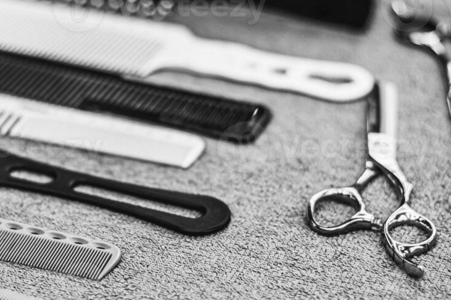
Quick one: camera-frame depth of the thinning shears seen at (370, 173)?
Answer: The depth is 568 millimeters.
